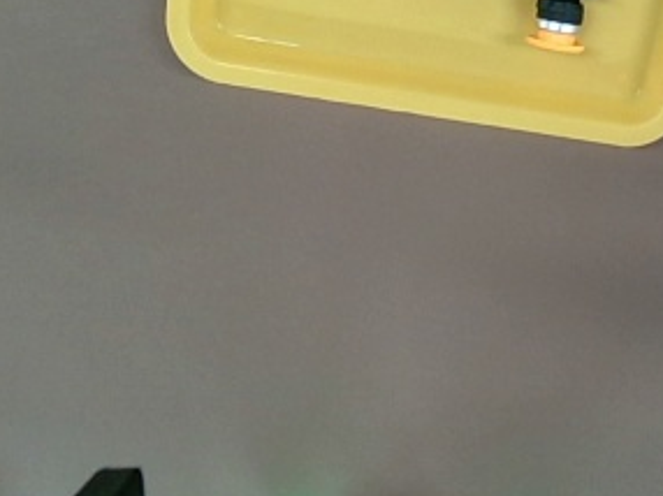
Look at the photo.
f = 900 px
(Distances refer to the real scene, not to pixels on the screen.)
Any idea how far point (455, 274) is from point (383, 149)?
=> approximately 10.6cm
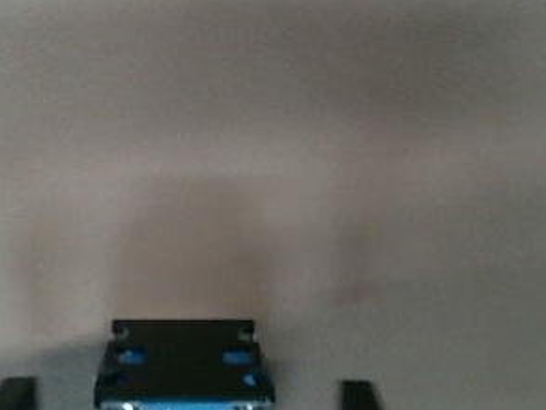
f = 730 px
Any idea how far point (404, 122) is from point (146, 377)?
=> approximately 7.3cm
